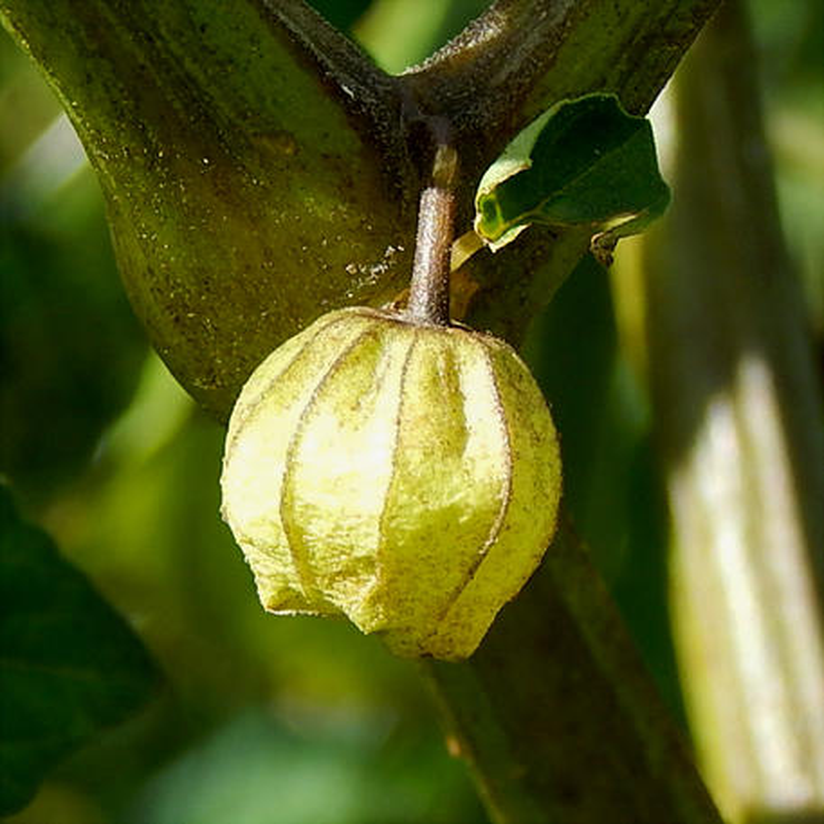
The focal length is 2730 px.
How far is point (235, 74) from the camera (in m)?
0.20
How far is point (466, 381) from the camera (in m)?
0.19
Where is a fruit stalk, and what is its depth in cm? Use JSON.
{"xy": [435, 237], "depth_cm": 19.3}
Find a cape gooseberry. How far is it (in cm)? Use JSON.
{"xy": [392, 478], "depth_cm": 18.6}
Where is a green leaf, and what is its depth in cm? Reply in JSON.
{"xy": [574, 175], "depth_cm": 19.0}
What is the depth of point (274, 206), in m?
0.20
